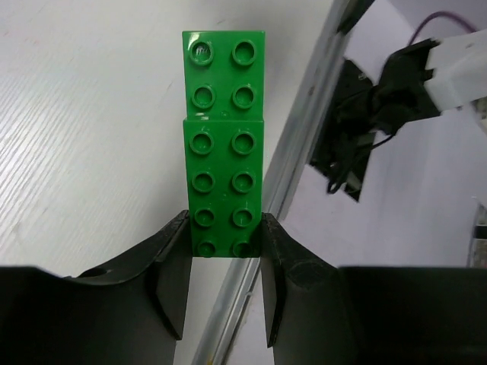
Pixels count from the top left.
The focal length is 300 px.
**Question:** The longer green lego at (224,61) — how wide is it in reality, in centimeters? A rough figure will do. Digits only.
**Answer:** 3

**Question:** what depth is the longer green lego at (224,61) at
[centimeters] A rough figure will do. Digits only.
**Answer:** 12

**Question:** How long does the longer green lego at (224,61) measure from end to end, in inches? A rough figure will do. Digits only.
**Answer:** 4

